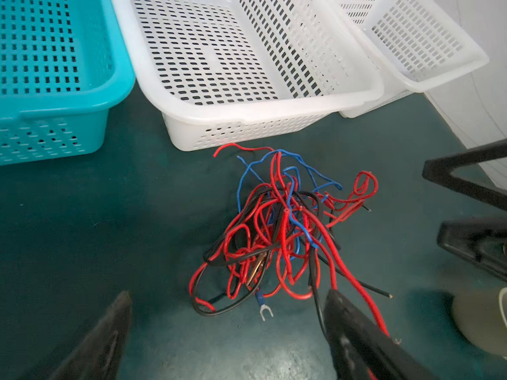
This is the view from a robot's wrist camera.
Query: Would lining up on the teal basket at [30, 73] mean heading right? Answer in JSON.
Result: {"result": false}
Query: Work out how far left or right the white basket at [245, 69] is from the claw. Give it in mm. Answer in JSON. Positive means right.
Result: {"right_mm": 35}
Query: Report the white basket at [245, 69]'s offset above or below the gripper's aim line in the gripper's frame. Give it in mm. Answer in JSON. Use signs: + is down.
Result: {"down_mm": -86}
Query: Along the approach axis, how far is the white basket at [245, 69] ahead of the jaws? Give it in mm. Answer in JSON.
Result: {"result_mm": 311}
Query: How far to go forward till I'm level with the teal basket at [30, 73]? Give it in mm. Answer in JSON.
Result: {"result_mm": 193}
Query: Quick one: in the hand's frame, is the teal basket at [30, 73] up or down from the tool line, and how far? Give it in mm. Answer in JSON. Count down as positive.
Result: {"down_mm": -83}
